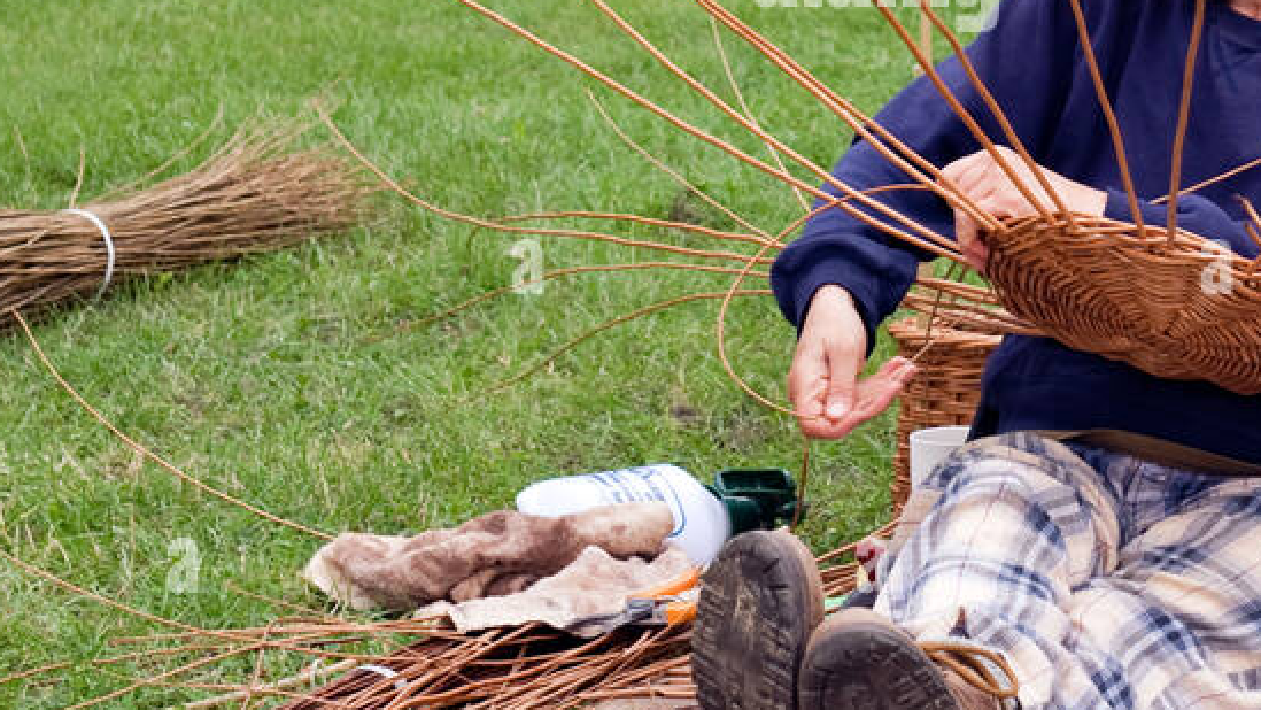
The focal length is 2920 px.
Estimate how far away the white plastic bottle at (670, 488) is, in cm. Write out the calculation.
Edges: (515, 505), (795, 516)
Real size ≈ 33.8 cm
Apparent size = √((795 - 515)² + (516 - 505)²) = 280 px
Distance = focal length · real size / apparent size = 2920 · 33.8 / 280 = 352.5 cm
